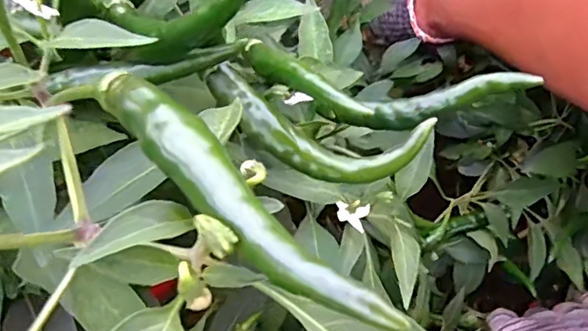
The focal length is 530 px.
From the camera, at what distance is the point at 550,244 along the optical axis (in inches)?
12.99

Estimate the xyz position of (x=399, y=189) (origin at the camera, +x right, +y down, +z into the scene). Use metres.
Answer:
(0.036, 0.008, 0.180)

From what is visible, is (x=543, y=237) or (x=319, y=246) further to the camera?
(x=543, y=237)

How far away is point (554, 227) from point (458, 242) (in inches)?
2.74

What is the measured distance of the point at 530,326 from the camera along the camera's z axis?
0.289 metres

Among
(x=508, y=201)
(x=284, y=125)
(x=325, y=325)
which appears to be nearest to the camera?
(x=325, y=325)

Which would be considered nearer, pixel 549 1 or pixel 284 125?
pixel 284 125

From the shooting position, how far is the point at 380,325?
0.084 metres

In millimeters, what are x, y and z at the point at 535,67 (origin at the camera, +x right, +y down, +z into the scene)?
(130, -53, 278)

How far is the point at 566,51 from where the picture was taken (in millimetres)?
248

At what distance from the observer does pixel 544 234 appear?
0.331 meters

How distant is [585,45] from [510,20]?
0.062m

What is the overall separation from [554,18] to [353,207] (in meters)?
0.163

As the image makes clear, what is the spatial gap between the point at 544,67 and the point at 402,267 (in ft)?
0.536

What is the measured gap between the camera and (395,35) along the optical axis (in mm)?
434

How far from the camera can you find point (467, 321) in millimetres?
318

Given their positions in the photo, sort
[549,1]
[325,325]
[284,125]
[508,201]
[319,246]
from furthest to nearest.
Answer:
[508,201] → [549,1] → [319,246] → [284,125] → [325,325]

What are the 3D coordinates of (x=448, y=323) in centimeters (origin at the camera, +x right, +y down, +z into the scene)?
(9.4, 9.6, 31.5)

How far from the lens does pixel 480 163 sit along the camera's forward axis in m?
0.389

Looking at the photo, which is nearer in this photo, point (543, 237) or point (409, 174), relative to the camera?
point (409, 174)

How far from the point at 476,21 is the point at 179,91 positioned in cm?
23.0

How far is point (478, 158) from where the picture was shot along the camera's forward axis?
1.275 ft
